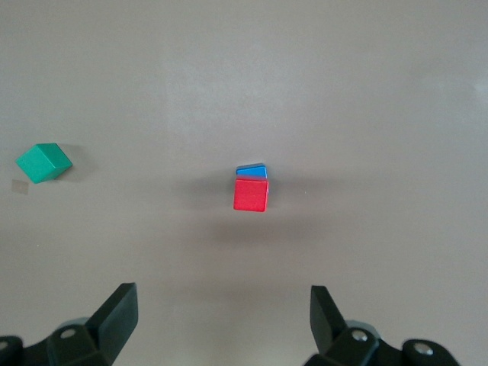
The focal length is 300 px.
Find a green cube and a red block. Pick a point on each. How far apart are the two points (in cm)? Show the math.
Green cube: at (44, 162), depth ~ 48.3 cm
Red block: at (252, 188), depth ~ 44.5 cm
Offset across the image ~ 34.4 cm
Depth offset = 48.3 - 44.5 = 3.8 cm
Distance = sqrt(offset across the image**2 + depth offset**2) = sqrt(34.4**2 + 3.8**2) = 34.6 cm
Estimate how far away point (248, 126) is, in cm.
52.4
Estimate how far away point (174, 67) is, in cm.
50.5
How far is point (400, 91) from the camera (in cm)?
51.4
